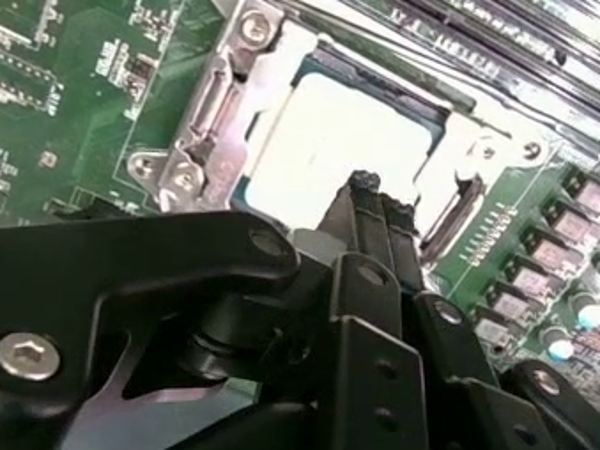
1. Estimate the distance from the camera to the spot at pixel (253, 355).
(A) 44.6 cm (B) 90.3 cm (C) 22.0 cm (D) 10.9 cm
D
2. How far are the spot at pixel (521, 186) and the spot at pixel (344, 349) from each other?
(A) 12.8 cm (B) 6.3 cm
A
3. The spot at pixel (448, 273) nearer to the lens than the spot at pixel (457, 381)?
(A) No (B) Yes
A
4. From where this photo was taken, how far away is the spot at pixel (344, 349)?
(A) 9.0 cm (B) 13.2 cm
A
